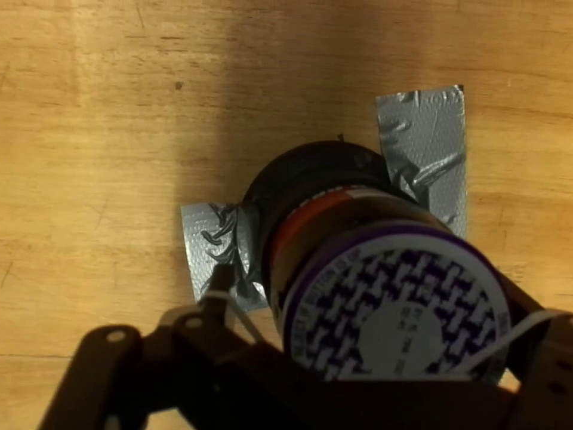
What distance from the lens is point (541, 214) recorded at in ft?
0.86

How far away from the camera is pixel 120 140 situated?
0.780 ft

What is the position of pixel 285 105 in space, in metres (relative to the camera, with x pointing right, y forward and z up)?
(-0.001, 0.239, 0.060)

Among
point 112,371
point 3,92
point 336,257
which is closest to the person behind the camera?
point 112,371

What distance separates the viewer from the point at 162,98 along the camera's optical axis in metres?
0.23

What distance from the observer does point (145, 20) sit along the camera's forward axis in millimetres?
227

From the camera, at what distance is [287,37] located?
231mm

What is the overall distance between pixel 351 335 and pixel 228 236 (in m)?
0.14

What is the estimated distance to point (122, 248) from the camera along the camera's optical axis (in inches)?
9.87

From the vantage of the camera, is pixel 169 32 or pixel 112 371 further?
pixel 169 32

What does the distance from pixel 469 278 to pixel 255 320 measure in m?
0.16

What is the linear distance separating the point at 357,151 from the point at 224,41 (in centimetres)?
9.2

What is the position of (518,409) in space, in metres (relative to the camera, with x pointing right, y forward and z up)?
(0.040, 0.077, -0.034)

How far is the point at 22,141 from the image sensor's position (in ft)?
0.77

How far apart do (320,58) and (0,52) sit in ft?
0.55

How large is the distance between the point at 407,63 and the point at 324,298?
0.17 m

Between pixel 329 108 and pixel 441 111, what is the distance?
62 mm

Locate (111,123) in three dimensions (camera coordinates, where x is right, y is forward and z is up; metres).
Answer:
(-0.095, 0.235, 0.050)

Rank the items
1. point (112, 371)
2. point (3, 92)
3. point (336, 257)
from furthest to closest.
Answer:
point (3, 92), point (336, 257), point (112, 371)

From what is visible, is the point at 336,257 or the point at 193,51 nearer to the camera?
the point at 336,257

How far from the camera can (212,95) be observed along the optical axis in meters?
0.24

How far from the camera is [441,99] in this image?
0.24 metres
